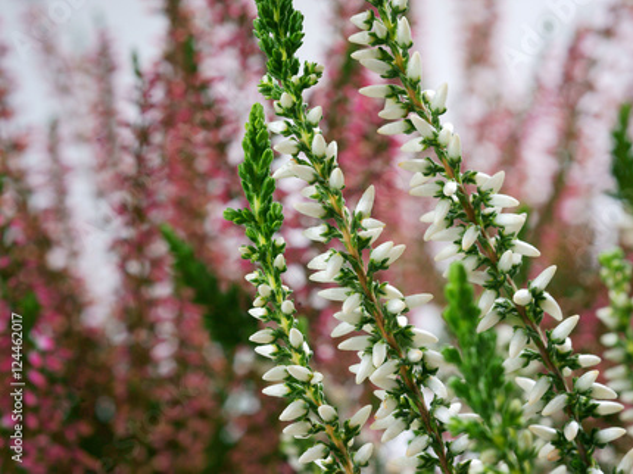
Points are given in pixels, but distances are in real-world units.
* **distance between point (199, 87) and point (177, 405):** 8.4 cm.
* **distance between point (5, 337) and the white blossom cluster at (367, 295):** 12.2 cm.
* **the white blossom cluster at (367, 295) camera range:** 15.8 cm.
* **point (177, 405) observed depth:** 27.8 cm.
